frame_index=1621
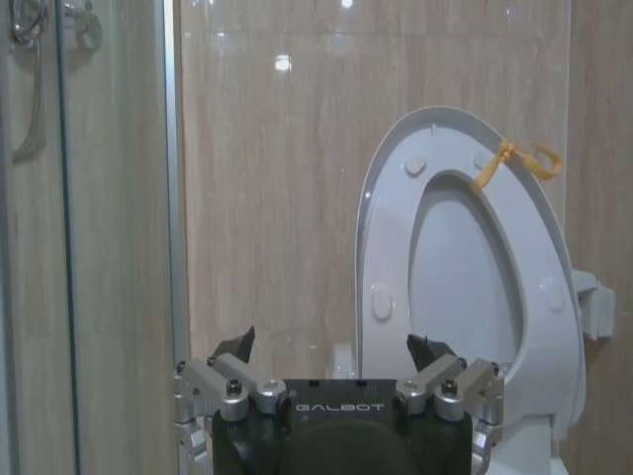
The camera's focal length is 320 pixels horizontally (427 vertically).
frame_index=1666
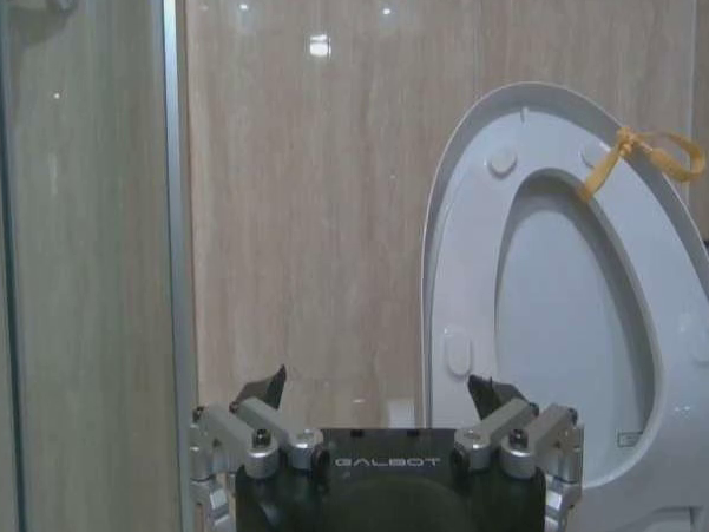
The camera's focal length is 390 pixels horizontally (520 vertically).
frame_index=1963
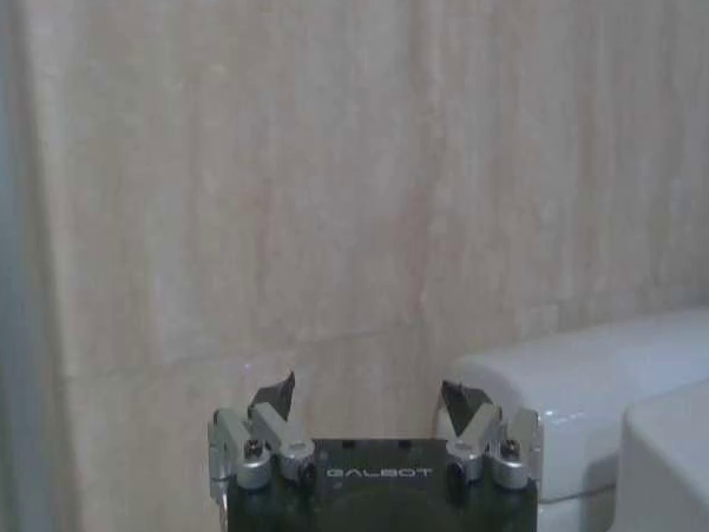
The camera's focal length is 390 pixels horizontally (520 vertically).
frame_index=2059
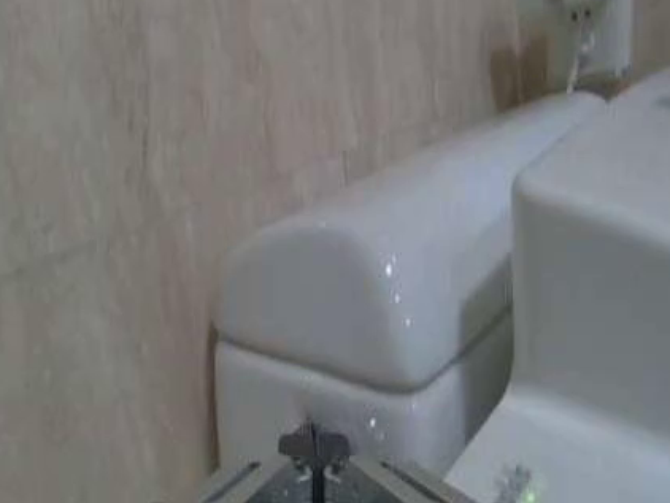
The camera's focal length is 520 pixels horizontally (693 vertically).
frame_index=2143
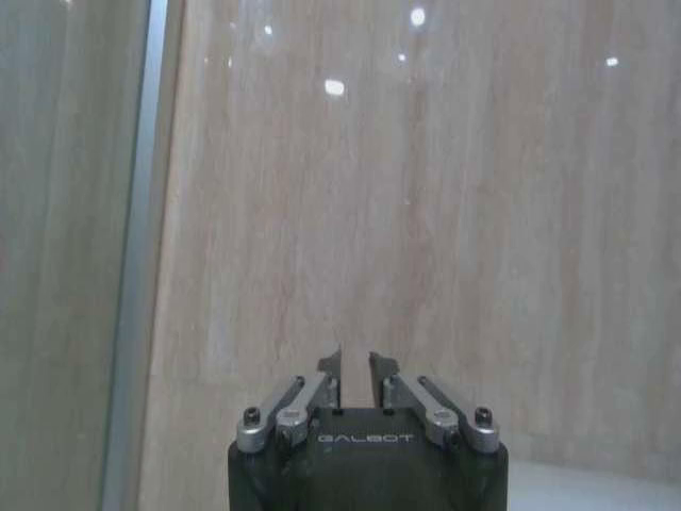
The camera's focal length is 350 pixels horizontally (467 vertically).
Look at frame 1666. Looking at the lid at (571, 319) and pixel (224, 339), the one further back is pixel (224, 339).
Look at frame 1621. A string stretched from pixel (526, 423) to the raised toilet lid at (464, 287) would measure 0.198 m.
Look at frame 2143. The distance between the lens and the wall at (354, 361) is 0.502 m.
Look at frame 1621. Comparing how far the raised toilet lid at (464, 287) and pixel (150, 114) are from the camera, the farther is pixel (150, 114).
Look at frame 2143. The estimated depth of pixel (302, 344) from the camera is 0.500 m.
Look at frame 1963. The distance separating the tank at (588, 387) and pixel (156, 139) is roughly 0.430 m.
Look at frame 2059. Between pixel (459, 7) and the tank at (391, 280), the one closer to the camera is the tank at (391, 280).
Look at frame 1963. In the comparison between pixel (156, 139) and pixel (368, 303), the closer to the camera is pixel (156, 139).
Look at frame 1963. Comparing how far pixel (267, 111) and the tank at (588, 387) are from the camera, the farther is pixel (267, 111).
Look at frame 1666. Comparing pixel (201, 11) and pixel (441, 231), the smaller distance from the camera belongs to pixel (441, 231).
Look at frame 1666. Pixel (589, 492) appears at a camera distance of 0.446 m.
